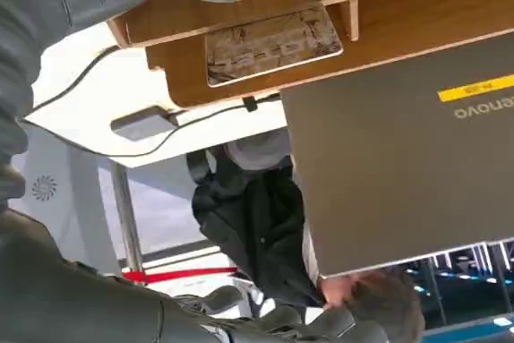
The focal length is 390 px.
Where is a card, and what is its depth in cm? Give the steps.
Position in the image: (269, 43)
Opposite edges: (204, 62), (334, 28)
Size in the image = √((334 - 204)² + (62 - 28)²) = 134 px
Physical size ≈ 5.5 cm
Depth = focal length · physical size / size in the image = 390 · 5.5 / 134 = 16.0 cm
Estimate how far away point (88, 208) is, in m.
1.420
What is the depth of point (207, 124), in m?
0.563
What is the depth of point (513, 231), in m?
0.293
